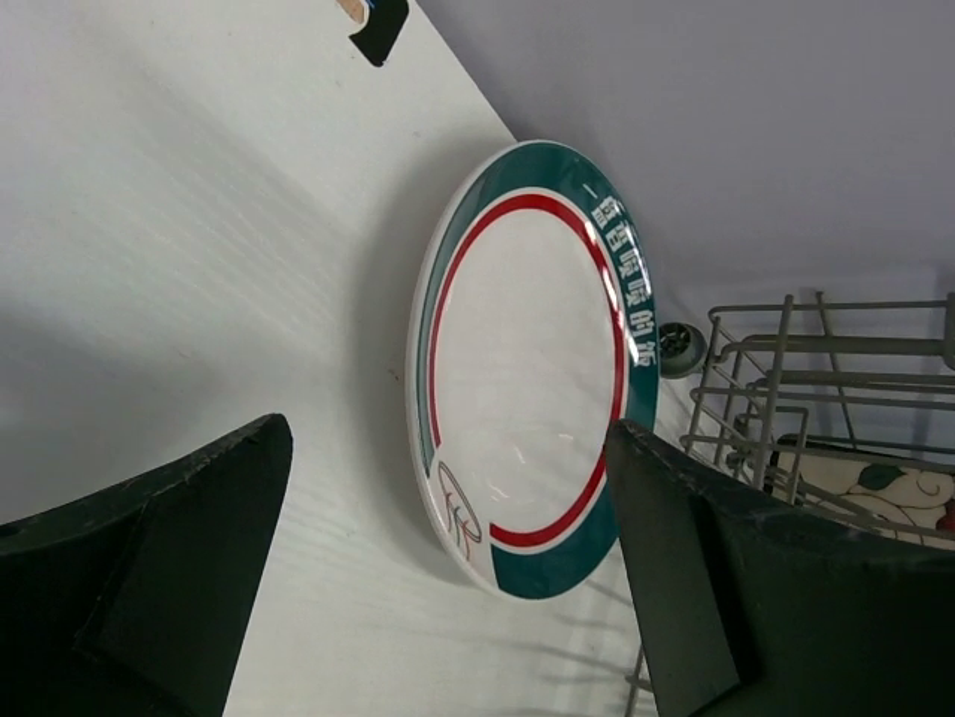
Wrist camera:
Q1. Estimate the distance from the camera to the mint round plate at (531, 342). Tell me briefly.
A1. Around 27.7 centimetres.

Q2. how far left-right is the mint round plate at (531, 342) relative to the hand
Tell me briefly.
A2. Looks like 3.6 centimetres to the right.

